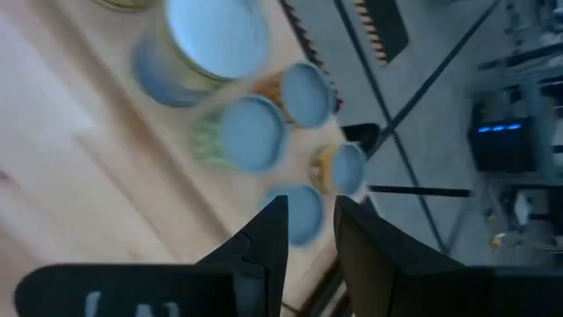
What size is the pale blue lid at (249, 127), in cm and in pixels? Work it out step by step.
Physical size ~ 6.2 cm
Endpoints: (238, 100), (268, 170)
Size in pixels = sqrt((268 - 238)**2 + (170 - 100)**2) = 76 px
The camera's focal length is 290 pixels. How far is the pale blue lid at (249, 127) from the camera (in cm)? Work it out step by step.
Distance from the camera = focal length * physical size / size in pixels = 290 * 6.2 / 76 = 23.7 cm
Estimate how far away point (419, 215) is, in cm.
198.3
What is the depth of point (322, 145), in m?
0.358
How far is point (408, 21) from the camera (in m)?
2.250
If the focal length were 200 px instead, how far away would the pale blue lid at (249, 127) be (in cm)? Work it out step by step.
Distance from the camera = focal length * physical size / size in pixels = 200 * 6.2 / 76 = 16.3 cm
